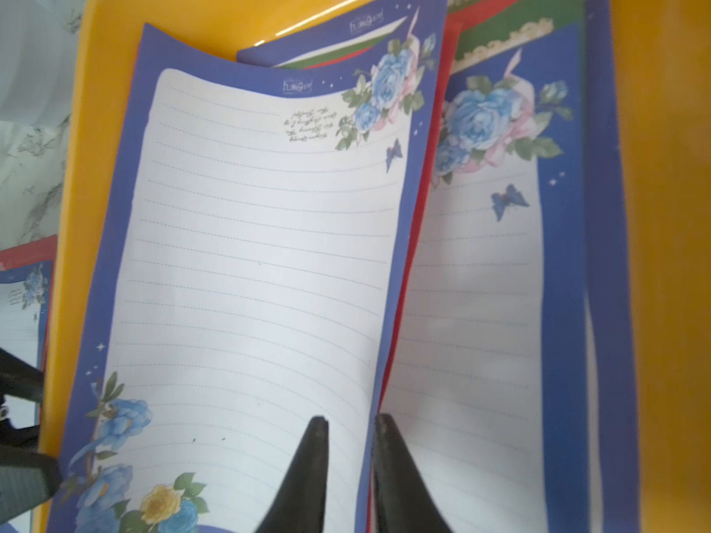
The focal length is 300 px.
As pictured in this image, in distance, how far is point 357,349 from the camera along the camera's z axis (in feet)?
0.406

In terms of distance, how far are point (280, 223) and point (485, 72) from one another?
0.326 feet

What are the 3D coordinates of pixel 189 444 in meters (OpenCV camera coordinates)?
(-0.077, 0.077, 0.135)

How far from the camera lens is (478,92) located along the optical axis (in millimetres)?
110

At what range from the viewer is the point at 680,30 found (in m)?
0.092

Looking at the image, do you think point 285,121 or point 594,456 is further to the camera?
point 285,121

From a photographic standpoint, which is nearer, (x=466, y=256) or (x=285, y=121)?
(x=466, y=256)

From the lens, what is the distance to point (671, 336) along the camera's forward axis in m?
0.092

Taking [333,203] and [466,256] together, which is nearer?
[466,256]

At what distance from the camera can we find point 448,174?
0.113 m

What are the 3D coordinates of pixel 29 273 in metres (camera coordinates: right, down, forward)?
(-0.320, 0.007, 0.277)

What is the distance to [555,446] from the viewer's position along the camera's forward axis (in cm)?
9.9

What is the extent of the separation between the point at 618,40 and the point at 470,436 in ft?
0.422

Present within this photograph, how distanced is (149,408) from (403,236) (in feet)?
0.439

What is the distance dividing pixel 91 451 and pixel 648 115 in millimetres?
230

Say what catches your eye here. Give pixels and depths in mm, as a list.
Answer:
- box (693, 230): 90 mm
- top sheet (255, 259): 141 mm
- red-edged sheet (419, 221): 116 mm
- paper (481, 285): 108 mm

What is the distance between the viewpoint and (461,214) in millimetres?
111

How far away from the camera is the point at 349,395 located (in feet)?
0.406
